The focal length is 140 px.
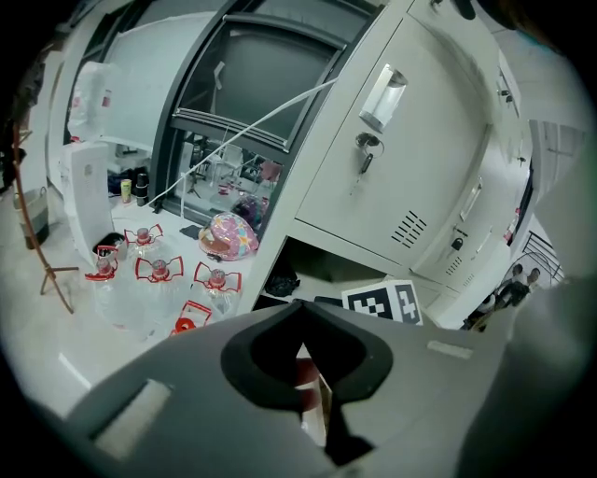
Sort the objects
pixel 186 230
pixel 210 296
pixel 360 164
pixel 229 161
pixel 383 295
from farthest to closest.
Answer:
1. pixel 229 161
2. pixel 186 230
3. pixel 210 296
4. pixel 360 164
5. pixel 383 295

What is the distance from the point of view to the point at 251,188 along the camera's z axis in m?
3.00

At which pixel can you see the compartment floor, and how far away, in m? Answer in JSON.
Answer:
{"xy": [319, 287], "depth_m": 0.451}

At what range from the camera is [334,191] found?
182mm

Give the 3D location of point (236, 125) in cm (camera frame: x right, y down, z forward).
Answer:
(-35.7, -61.9, 62.0)

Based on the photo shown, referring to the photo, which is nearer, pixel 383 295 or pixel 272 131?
pixel 383 295

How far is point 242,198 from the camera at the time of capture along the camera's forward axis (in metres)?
1.14

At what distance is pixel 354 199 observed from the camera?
0.619 feet

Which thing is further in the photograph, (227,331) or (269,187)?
(269,187)

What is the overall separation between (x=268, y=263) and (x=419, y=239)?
0.956 ft

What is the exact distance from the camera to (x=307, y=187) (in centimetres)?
17.7

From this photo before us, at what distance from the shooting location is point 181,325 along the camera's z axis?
30.9cm

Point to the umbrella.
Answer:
(282, 280)

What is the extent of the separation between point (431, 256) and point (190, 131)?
3.968ft

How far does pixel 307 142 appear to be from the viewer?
0.15m

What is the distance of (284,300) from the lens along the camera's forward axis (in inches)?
14.17

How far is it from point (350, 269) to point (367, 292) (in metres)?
0.27

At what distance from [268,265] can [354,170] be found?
7.81 inches

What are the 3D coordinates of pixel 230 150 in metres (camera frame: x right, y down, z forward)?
(-1.621, -2.000, 2.770)
